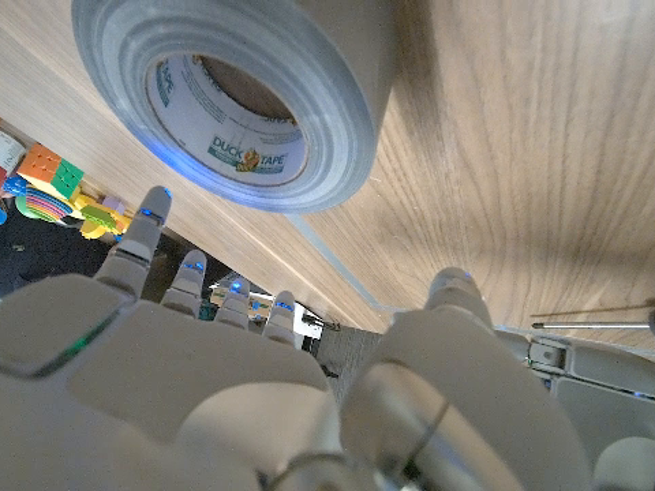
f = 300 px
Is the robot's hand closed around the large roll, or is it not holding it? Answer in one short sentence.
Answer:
The hand is not holding the roll.
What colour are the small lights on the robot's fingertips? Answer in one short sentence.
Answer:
The lights on the fingertips are blue.
Give an estimate of the distance between the surface at (163, 171) and the tape at (228, 98). Answer in inches. Just the number.
Answer:
6.2
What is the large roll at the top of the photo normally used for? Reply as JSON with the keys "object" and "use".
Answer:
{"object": "roll of duct tape", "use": "sticking, sealing or repairing things"}
